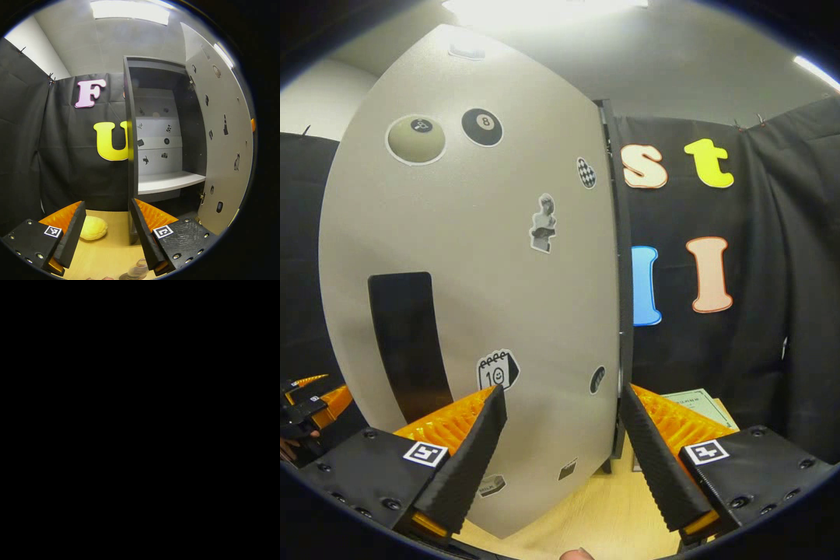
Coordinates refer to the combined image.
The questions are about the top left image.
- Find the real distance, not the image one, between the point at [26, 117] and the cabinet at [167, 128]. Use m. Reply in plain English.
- The distance of the point at [26, 117] from the cabinet at [167, 128] is about 1.137 metres.
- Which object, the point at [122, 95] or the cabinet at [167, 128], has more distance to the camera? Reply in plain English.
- Of the point at [122, 95] and the cabinet at [167, 128], the camera is farther from the point at [122, 95].
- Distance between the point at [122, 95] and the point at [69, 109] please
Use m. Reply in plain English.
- The point at [122, 95] and the point at [69, 109] are 0.503 metres apart.
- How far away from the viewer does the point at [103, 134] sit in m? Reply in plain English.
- The scene depth at the point at [103, 134] is 0.906 metres.
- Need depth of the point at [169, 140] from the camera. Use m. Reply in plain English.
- The point at [169, 140] appears at a camera distance of 0.782 metres.
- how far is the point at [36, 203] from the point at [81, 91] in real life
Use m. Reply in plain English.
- The point at [36, 203] lies at a distance from the point at [81, 91] of about 1.271 metres.
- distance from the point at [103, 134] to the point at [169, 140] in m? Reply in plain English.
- The distance from the point at [103, 134] to the point at [169, 140] is 0.484 metres.
